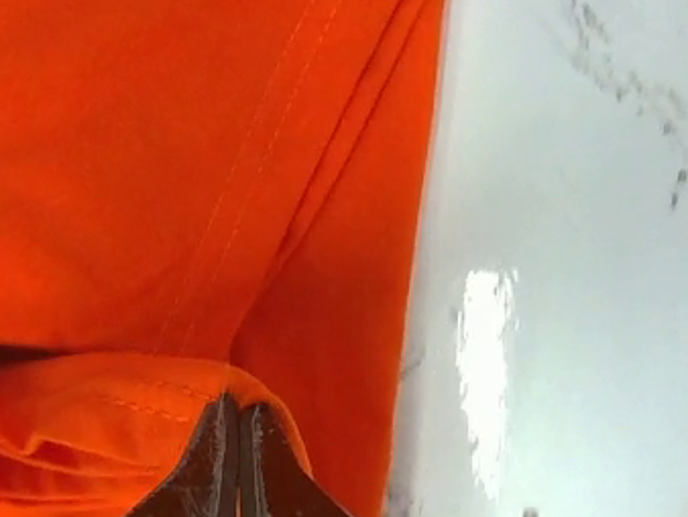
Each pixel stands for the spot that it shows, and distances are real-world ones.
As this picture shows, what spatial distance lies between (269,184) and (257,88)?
0.078 feet

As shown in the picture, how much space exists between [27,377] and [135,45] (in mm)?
88

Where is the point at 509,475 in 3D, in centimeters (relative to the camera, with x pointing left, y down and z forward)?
(-4.5, 5.9, 22.0)

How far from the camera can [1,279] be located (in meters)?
0.200

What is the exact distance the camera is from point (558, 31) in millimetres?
203

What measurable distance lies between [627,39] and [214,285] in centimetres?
11.7

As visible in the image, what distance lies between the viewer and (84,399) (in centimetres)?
18.0

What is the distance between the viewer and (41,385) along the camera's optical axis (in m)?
0.190

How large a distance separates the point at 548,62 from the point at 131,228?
11.2cm

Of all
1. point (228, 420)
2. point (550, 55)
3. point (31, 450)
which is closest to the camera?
point (228, 420)

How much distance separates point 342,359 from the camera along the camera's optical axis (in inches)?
8.18

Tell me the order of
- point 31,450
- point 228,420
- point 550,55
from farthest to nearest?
point 550,55 → point 31,450 → point 228,420

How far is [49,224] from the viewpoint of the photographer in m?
0.201

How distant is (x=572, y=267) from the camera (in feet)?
0.693

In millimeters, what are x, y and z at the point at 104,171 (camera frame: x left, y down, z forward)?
(62, -22, 201)

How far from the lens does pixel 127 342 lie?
20.3 centimetres

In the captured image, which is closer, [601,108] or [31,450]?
[31,450]

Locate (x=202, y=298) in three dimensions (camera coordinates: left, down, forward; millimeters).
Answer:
(37, 10, 204)

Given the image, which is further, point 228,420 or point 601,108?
point 601,108

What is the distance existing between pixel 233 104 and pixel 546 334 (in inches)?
3.95

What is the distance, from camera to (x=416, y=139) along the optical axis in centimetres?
20.4

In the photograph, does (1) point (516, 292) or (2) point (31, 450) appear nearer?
(2) point (31, 450)

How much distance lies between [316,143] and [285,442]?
0.318 feet
